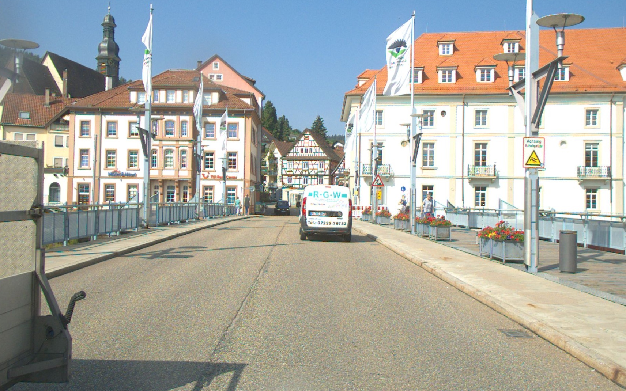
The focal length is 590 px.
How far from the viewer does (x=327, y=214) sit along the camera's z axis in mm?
19620

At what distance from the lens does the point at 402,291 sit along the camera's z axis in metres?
9.26

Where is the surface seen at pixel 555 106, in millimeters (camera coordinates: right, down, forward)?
(20622, -7246, 50374)

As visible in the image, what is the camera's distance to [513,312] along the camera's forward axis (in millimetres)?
7573

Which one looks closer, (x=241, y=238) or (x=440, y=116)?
(x=241, y=238)

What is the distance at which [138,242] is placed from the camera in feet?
51.3

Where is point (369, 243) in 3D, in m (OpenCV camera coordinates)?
(1.82, 1.46, 18.98)

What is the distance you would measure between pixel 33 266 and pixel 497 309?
239 inches

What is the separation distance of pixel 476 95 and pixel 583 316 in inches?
1819

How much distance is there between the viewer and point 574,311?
24.3 ft

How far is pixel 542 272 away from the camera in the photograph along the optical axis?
11.3 m

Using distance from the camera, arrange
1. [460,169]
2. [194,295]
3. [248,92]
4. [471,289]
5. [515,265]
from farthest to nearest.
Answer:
[248,92] > [460,169] > [515,265] > [471,289] > [194,295]

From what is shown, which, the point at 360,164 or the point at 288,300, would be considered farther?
the point at 360,164

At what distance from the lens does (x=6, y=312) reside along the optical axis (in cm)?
335

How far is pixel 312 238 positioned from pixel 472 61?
40.3m

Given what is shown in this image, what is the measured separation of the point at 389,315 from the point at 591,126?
159 ft

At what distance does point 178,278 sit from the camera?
32.3 ft

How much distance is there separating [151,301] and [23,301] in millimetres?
4333

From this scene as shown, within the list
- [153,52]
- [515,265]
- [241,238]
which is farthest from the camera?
[153,52]

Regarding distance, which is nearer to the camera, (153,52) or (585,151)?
(153,52)

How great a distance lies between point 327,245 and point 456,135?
36.8 m

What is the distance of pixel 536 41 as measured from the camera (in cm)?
1174

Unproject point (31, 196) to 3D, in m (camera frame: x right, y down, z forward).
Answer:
(-1.79, 0.00, 3.73)
